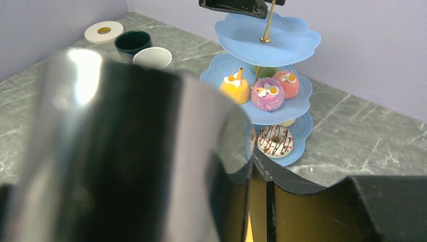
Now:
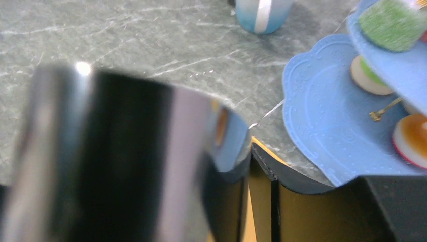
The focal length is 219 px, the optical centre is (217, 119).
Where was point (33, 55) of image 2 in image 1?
[0, 153]
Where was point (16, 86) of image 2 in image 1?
out of view
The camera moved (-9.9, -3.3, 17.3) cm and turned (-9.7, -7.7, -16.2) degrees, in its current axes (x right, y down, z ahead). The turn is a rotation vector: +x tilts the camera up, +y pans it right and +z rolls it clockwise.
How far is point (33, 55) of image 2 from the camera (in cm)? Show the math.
Match in image 1: (0, 153)
Lens distortion: small
Without the rotation = (0, 153) rotated by (9.7, 7.7, 16.2) degrees = (54, 63)
Shift in x = 54 - 33 = 21 px
Pixels from centre = 54 - 217 = -163 px
Depth = (focal length * move right - pixels from centre * move ahead) / shift = (219 * (-9.9) - (-163) * 17.3) / 21 = (-2168.1 - (-2819.9)) / 21 = 651.8 / 21 = 31.0 cm
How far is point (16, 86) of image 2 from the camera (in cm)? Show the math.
Match in image 1: out of view, so can't triangulate
Depth by eye ~ 29.1 cm
